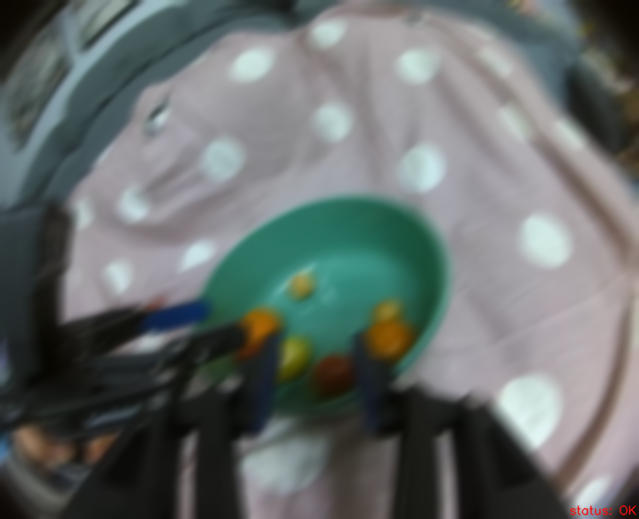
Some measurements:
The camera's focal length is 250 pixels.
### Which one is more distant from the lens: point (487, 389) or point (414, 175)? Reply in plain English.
Point (414, 175).

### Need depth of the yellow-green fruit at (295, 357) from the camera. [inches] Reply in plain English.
Somewhere near 7.5 inches.

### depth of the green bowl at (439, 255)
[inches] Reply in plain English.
Looks like 5.8 inches.

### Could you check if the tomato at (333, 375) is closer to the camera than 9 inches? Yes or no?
yes

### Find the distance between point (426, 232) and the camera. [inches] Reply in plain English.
Maybe 6.7 inches.

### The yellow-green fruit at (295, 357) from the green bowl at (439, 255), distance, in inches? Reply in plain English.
Around 5.2 inches.

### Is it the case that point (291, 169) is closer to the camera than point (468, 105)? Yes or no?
no

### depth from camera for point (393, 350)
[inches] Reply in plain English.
Somewhere near 6.0 inches.

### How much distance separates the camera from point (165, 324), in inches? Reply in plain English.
Close to 6.1 inches.

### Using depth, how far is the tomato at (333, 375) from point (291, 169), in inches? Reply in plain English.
The distance is about 13.4 inches.

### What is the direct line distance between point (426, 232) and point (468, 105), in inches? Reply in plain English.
They're about 10.0 inches apart.

